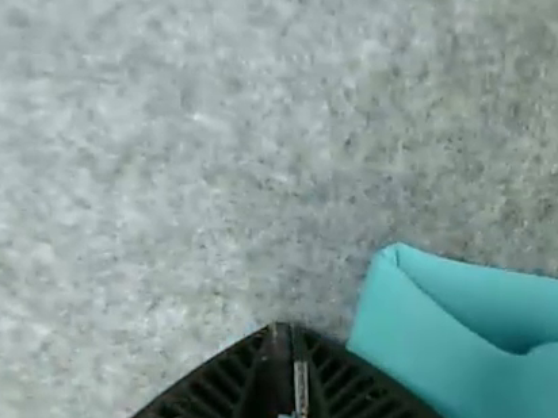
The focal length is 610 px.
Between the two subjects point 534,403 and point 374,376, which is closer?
point 374,376

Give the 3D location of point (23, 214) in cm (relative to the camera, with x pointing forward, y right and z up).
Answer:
(12.4, -5.0, -0.1)

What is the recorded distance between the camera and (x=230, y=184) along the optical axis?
0.125 m

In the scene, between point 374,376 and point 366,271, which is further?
point 366,271

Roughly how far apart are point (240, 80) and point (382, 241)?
4.4cm

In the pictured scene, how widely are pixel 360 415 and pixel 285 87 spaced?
0.209ft

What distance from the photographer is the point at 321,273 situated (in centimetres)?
12.9

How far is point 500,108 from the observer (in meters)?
0.125

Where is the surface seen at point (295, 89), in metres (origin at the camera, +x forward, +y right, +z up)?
(0.123, 0.003, 0.023)

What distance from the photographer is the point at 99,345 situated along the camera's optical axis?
129mm

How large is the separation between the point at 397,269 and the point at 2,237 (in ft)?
0.260

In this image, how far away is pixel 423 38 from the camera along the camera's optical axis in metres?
0.122

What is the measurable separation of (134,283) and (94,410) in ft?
0.097

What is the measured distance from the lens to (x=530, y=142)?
4.99 inches

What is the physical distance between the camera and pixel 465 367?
0.127 m

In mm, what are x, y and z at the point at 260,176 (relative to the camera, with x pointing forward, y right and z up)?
(125, -4, 7)

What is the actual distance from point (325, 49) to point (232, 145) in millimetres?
26

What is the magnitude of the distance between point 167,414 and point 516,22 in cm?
9.9

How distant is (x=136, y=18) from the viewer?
0.391 ft

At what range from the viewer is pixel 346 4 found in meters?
0.120
